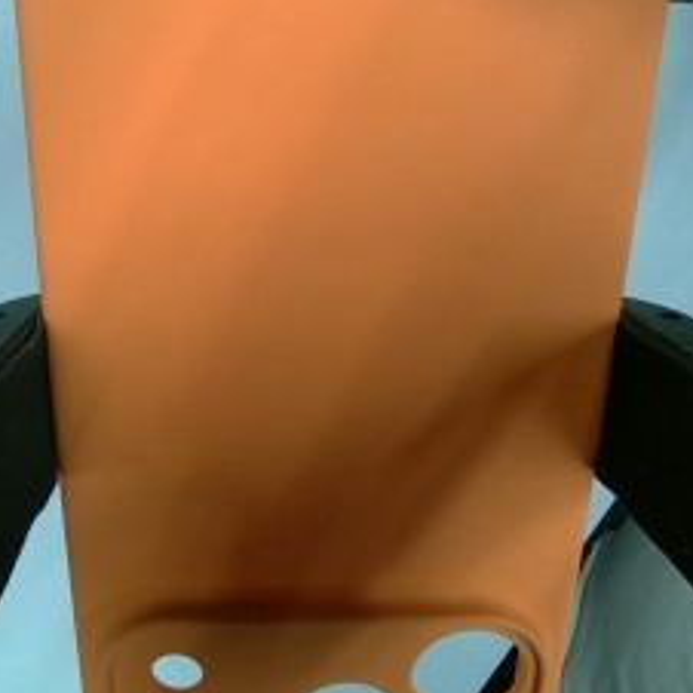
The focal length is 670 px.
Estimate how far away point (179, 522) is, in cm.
8.7
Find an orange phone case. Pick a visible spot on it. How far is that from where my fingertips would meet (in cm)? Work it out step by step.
Where the fingertips would meet: at (341, 346), depth ≈ 11.2 cm
Orange phone case: at (338, 142), depth ≈ 7.5 cm
Forward = object depth - fingertip depth = 7.5 - 11.2 = -3.7 cm
Right of the fingertips ≈ -0.3 cm
Down from the fingertips ≈ -2.4 cm
Straight-line distance = √(forward² + right² + down²) = √((-3.7)² + (-0.3)² + (-2.4)²) = 4.4 cm
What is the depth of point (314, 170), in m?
0.076
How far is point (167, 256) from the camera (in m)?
0.078
